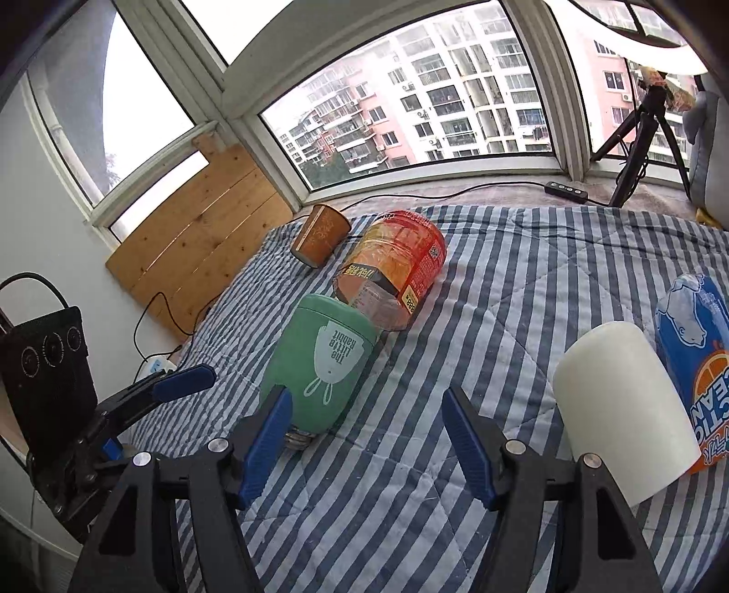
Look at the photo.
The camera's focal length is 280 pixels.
> Estimate how far from the lens pixel (185, 349) is. (in cm)
Approx. 49.4cm
> Estimate how far from the lens pixel (386, 336) is. (in cm)
Approx. 26.8cm
> Estimate how far from the lens pixel (319, 443) is. (in cm)
Approx. 22.4cm
